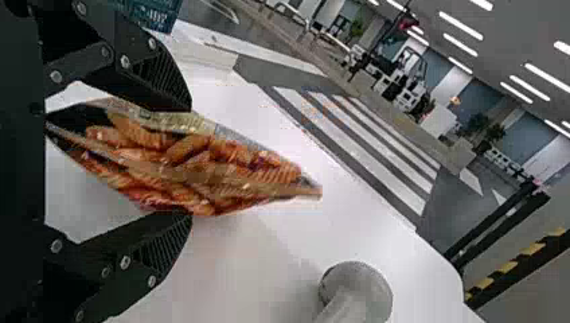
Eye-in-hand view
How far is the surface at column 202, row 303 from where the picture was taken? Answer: Depth: 247 millimeters.
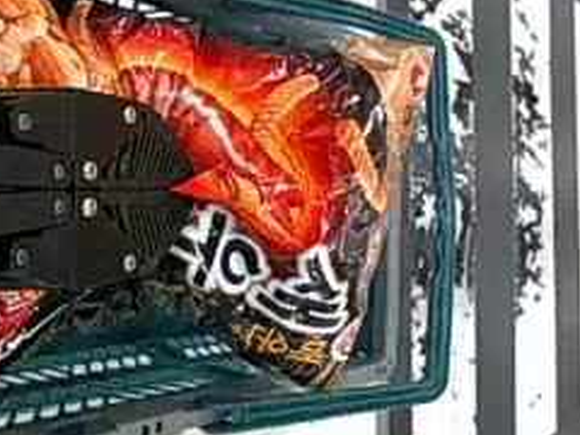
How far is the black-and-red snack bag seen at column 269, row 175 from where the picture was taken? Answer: Depth: 250 millimeters.
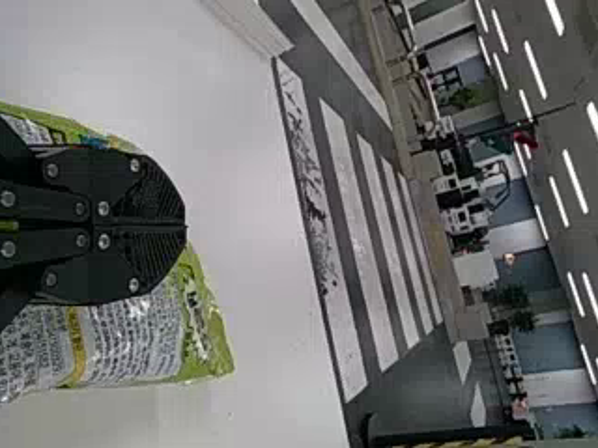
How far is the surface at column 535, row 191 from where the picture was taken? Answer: Depth: 12288 millimeters.
